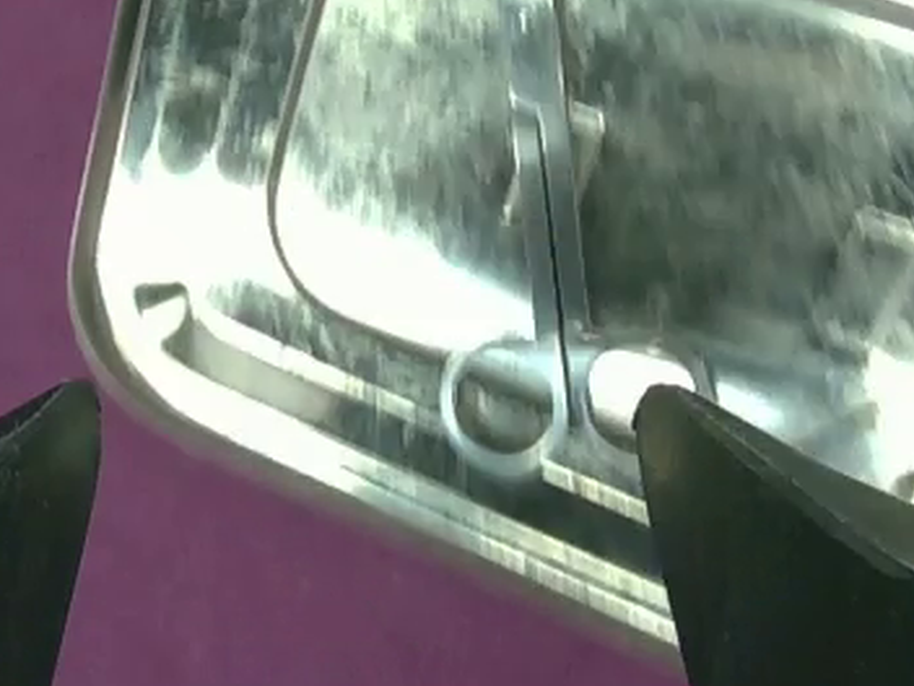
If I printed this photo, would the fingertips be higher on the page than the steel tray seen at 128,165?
no

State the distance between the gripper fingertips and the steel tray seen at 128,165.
9.8cm

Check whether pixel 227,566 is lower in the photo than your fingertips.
yes

